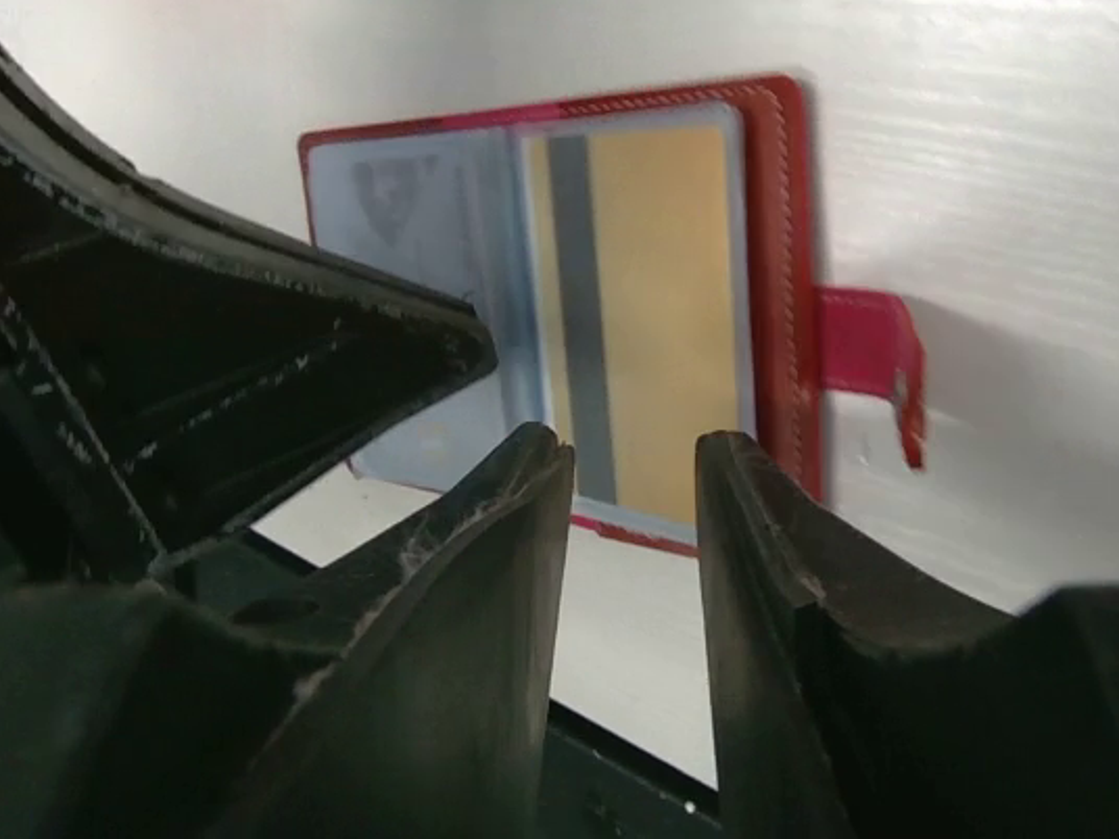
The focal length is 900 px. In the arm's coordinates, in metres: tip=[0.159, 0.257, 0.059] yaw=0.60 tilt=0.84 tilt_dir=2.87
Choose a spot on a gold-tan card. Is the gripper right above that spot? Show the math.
Gold-tan card: pixel (675, 297)
Going straight down, the gripper lands at: (766, 373)
Error right in the picture ≈ -0.021 m
Error up in the picture ≈ 0.013 m
Picture right, in the arm's axes = (cos(yaw), sin(yaw)) = (cos(0.60), sin(0.60)) = (0.825, 0.565)
Picture up, in the arm's axes = (-sin(yaw), cos(yaw)) = (-0.565, 0.825)
Move = error right × picture right + error up × picture up = -0.021 × (0.825, 0.565) + 0.013 × (-0.565, 0.825) = (-0.025, -0.001) m
Goal = tip + move = (0.159, 0.257) + (-0.025, -0.001) = (0.134, 0.256) m
Distance to move = √((-0.025)² + (-0.001)²) = 0.025 m
Lined up (within 0.02 m)? 0.025 ≥ 0.02, so no
